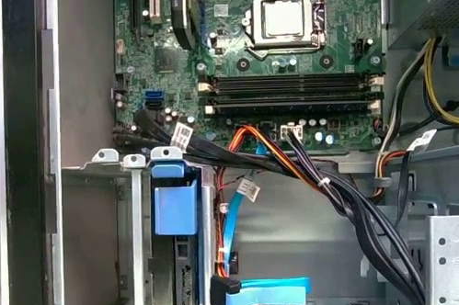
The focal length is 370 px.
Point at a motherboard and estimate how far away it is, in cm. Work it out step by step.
Position in the image: (274, 50)
Edge pixels: (116, 62), (383, 62)
Size in pixels = 383 - 116 = 267 px
Physical size ≈ 24.4 cm
Distance = focal length · physical size / size in pixels = 370 · 24.4 / 267 = 33.8 cm
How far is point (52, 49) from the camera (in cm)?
18.9
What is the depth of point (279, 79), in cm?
32.4
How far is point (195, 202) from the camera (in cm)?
20.1
